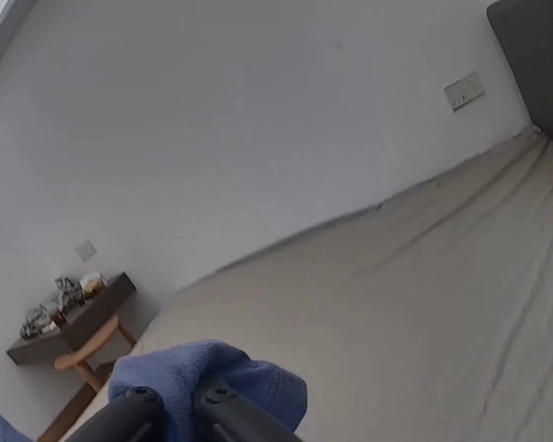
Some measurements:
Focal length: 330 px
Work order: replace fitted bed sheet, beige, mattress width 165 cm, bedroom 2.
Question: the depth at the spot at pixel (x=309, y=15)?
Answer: 4 ft

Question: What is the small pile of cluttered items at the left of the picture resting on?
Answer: A dark wall-mounted shelf

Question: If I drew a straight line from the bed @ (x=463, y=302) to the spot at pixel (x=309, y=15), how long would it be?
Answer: 4 ft

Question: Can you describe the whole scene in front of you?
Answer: The view is tilted and shows a large bed with a beige sheet against a plain pale wall, with part of a dark headboard at the upper right. A blue cloth is held in the gripper at the bottom. At the left, a dark wall-mounted shelf holds some cluttered items, with a wooden chair or stool beside it.

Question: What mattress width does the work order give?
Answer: 165 cm

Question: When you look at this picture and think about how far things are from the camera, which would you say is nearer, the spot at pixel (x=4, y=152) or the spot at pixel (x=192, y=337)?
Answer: the spot at pixel (x=192, y=337)

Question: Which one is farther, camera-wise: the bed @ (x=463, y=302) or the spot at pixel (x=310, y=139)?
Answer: the spot at pixel (x=310, y=139)

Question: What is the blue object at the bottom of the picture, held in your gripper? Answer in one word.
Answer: Cloth

